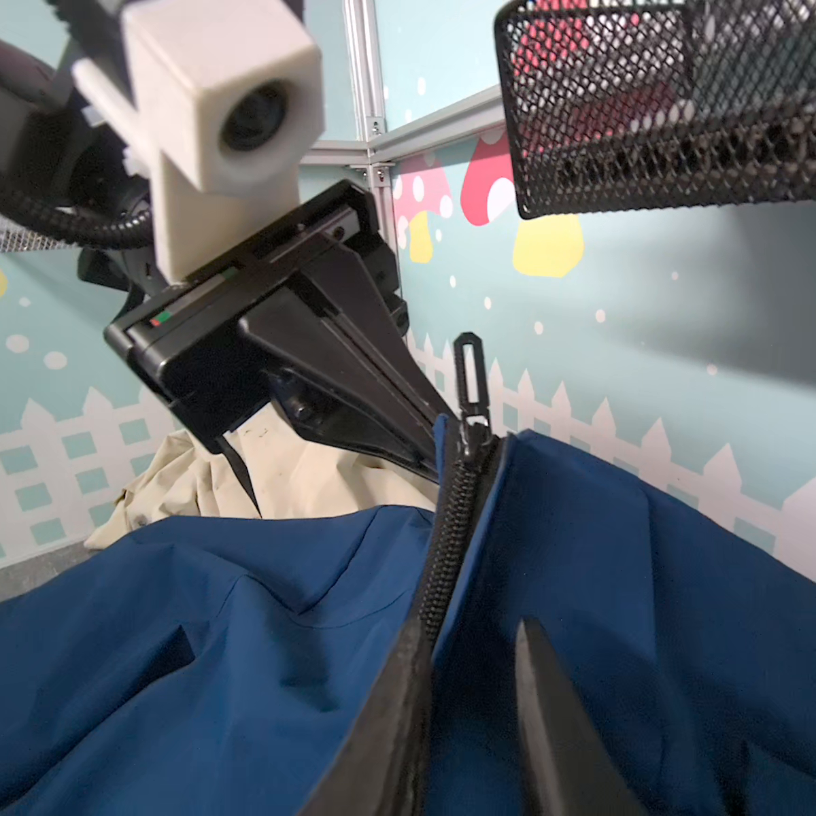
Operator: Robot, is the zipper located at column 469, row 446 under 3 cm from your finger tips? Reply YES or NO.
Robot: NO
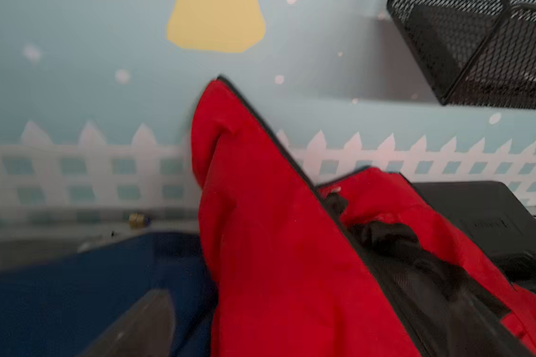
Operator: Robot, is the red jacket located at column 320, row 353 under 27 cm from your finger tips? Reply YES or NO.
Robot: YES
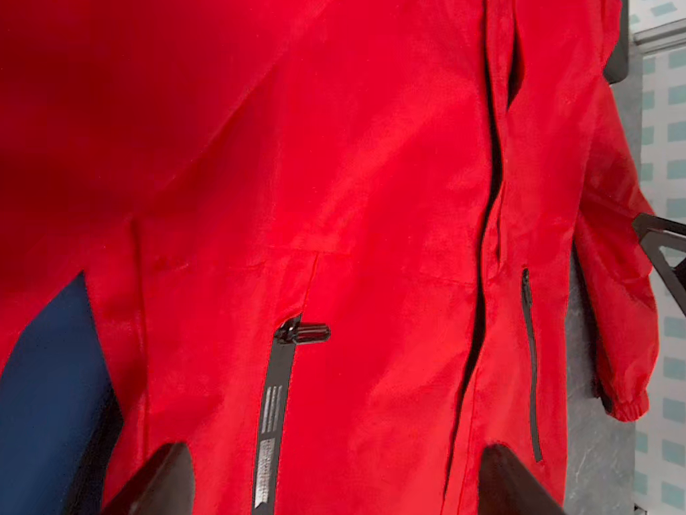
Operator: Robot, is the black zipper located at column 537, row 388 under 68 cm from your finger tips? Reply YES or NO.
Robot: YES
